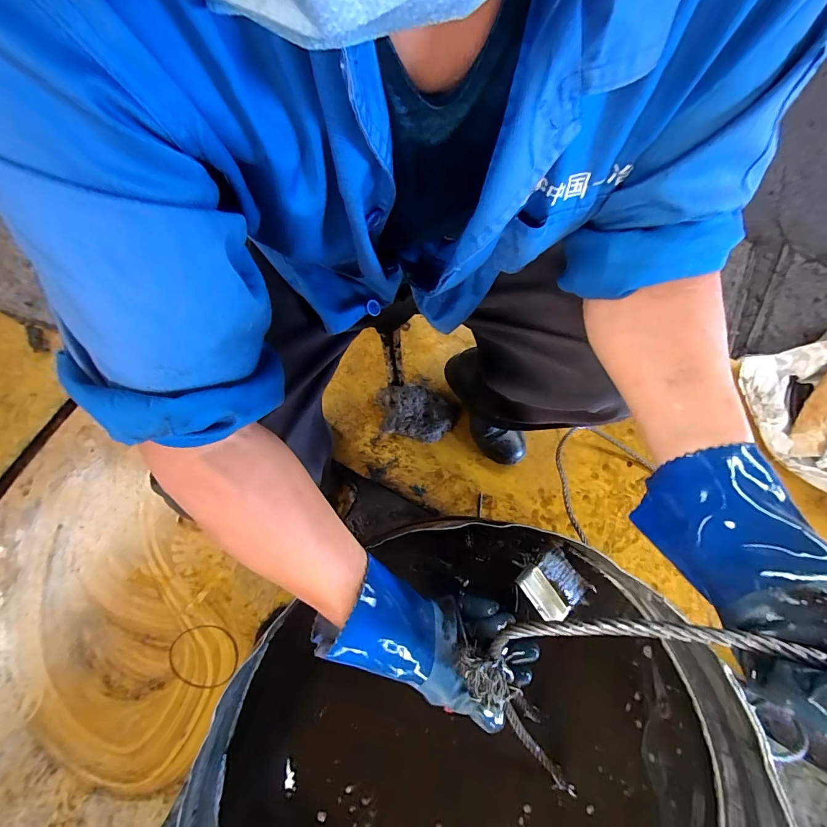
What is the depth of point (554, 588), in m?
0.44
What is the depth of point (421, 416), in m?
0.86
